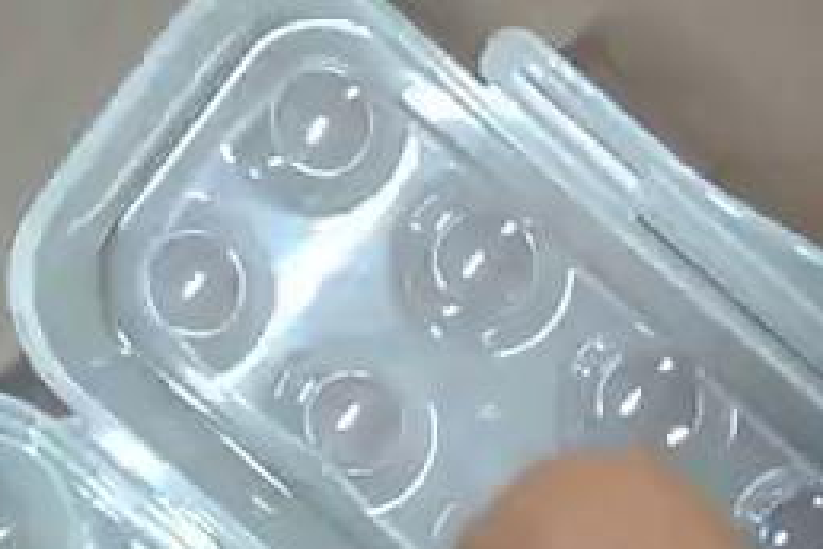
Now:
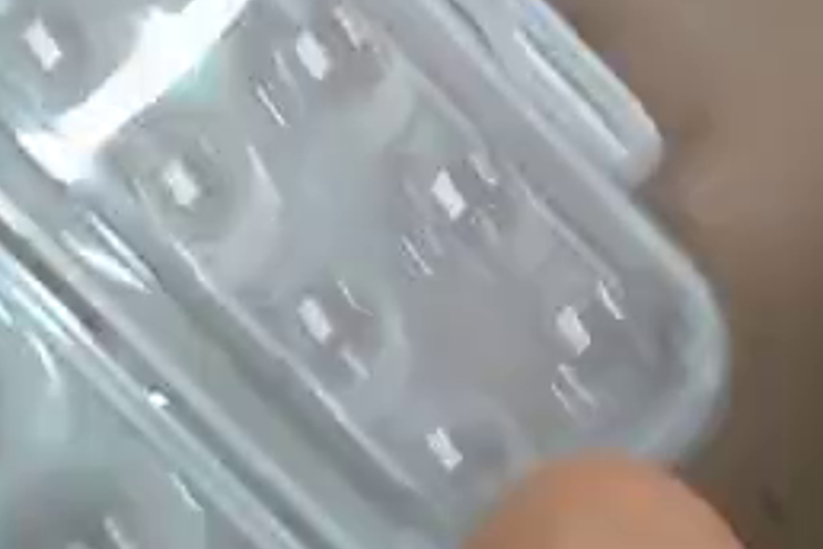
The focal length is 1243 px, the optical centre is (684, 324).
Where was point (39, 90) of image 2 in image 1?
out of view
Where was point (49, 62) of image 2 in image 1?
out of view
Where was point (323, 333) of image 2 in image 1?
out of view
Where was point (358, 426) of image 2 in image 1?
out of view
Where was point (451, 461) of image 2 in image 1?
out of view
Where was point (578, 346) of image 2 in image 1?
out of view
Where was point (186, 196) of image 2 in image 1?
out of view
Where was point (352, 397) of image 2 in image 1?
out of view
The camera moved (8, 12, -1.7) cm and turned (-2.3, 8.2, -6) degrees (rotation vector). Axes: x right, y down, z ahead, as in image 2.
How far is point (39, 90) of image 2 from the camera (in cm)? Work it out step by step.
In image 1: out of view, so can't triangulate
Depth ≈ 29.5 cm
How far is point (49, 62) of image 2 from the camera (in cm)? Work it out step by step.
In image 1: out of view, so can't triangulate
Depth ≈ 29.5 cm
